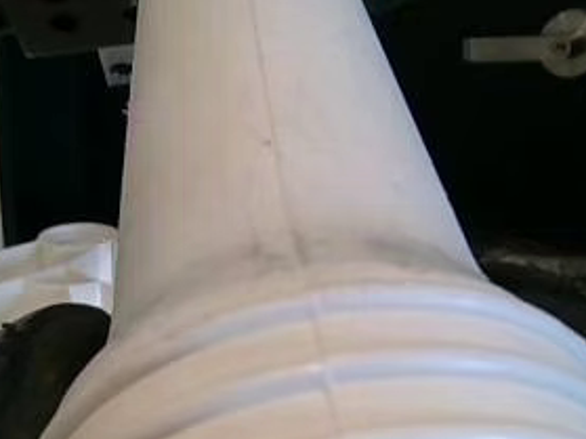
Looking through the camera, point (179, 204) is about 72 millimeters away.
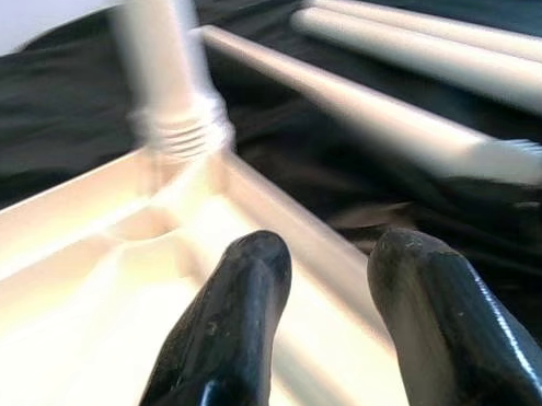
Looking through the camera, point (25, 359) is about 197 millimeters away.
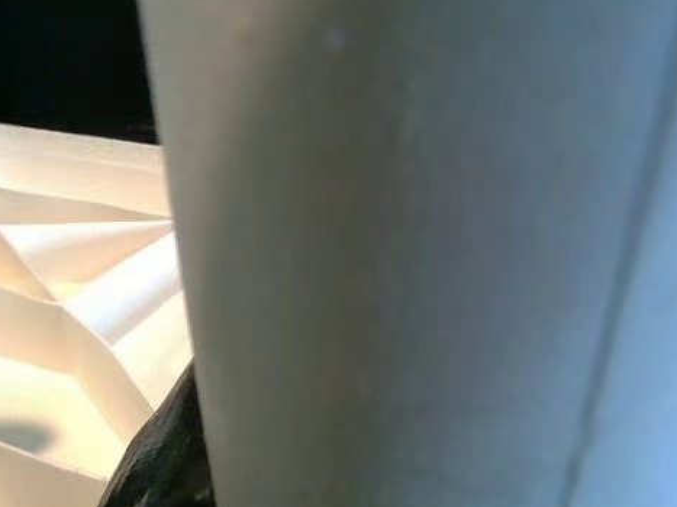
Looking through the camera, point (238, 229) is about 48 millimeters away.
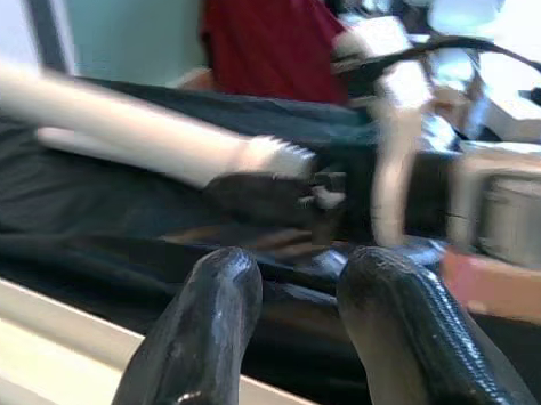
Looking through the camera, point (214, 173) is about 291 millimeters away.
